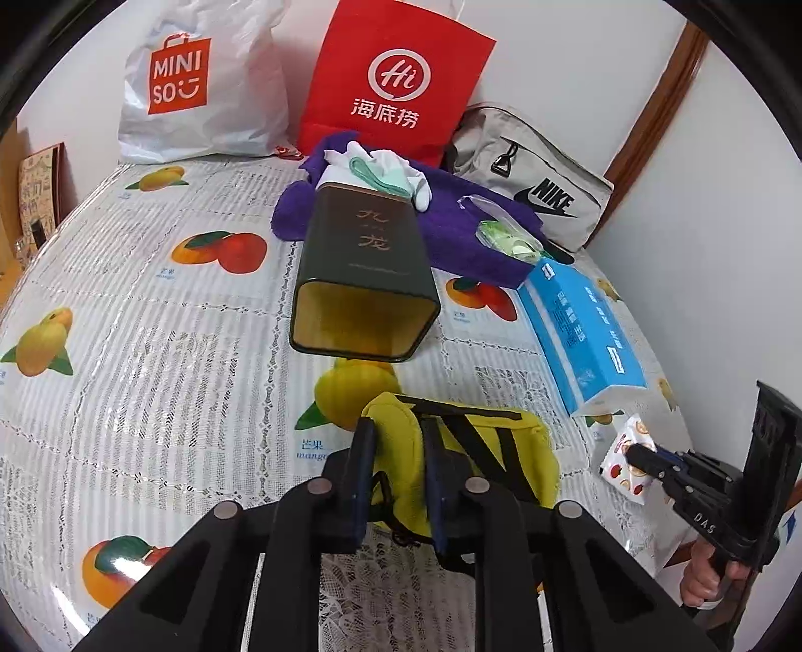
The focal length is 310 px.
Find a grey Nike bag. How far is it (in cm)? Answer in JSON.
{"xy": [499, 150], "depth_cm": 40.8}
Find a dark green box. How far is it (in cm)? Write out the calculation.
Location: (366, 300)
Edges: (299, 264), (435, 286)
Span in pixels = √((435 - 299)² + (286 - 264)²) = 138 px
True span ≈ 7.6 cm
Depth = focal length · true span / span in pixels = 310 · 7.6 / 138 = 17.1 cm
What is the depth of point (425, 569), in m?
0.133
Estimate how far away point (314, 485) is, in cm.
7.9
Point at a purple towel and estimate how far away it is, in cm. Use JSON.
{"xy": [455, 250], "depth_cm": 28.1}
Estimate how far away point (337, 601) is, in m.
0.110
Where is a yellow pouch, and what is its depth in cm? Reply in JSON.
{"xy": [505, 444], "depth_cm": 14.3}
